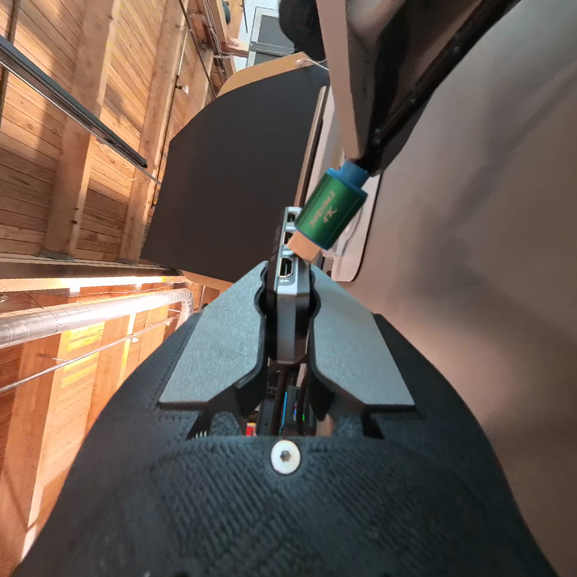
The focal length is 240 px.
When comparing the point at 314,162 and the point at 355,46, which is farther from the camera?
the point at 314,162

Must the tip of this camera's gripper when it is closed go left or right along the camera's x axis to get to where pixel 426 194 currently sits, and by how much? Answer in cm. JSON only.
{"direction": "right", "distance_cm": 11.8}

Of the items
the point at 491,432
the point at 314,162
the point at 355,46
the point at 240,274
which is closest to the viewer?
the point at 355,46

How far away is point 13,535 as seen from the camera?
2.782m

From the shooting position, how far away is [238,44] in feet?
16.009

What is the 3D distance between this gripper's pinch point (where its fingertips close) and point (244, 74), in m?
0.386

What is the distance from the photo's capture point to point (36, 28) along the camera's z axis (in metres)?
2.173

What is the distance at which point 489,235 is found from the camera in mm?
132

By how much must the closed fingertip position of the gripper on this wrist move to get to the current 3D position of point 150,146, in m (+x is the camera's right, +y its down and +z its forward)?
(-2.185, -2.242, 3.687)

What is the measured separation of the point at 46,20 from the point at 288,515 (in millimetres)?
4007

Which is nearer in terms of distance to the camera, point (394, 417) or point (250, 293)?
point (394, 417)

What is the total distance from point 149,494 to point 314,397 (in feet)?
0.150

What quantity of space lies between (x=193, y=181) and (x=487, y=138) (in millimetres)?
412

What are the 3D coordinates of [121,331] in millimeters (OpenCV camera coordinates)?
(-2698, 698, 3920)

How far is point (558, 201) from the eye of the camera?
0.102 m

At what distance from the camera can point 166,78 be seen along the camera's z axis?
12.514ft

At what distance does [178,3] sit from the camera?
3767 mm

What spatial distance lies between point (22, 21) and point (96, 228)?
1957mm

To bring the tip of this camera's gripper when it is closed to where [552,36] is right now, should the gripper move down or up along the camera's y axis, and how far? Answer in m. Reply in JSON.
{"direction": "up", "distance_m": 0.111}

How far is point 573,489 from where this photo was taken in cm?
7.8

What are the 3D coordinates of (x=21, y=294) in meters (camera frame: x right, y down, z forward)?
(-2.735, 0.066, 2.477)

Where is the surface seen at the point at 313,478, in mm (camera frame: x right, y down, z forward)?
(5, 37, 47)

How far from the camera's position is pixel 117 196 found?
142.11 inches

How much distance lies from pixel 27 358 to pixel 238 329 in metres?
3.947

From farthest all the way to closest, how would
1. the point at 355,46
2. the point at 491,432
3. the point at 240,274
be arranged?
the point at 240,274, the point at 491,432, the point at 355,46

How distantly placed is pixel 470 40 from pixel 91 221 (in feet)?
13.818

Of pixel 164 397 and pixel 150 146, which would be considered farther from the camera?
pixel 150 146
